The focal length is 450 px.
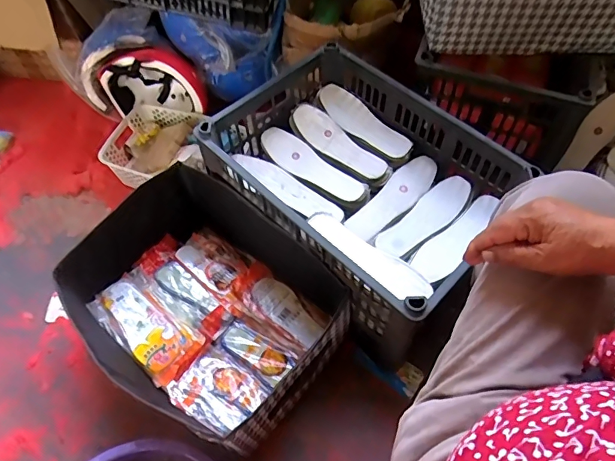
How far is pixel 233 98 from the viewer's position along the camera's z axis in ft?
3.683

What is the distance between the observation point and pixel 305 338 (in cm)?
82.0

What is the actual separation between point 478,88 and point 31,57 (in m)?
1.145

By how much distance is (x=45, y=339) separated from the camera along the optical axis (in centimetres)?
88.3

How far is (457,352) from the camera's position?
16.94 inches

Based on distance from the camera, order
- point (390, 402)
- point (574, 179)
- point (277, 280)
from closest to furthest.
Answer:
point (574, 179), point (390, 402), point (277, 280)

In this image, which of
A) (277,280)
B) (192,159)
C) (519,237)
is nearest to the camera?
(519,237)

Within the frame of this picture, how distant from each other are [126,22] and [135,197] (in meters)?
0.461

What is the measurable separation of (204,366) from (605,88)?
3.186 feet

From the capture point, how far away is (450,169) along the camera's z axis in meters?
0.853

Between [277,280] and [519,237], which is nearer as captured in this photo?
[519,237]

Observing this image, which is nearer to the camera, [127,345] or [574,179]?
[574,179]

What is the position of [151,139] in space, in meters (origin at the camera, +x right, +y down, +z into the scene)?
(-0.362, -0.211, 1.081)

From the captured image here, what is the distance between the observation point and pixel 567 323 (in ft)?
1.297

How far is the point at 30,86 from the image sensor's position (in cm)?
129.5

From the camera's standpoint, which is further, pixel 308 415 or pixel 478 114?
pixel 478 114

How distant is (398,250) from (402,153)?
218mm

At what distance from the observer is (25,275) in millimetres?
968

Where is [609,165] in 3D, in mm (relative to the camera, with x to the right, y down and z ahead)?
(630, -136, 904)

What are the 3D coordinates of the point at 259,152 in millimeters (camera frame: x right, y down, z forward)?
(-94, -154, 908)

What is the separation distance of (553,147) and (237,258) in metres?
0.709

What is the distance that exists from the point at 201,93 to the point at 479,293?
860 millimetres

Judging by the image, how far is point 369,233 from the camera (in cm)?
78.2
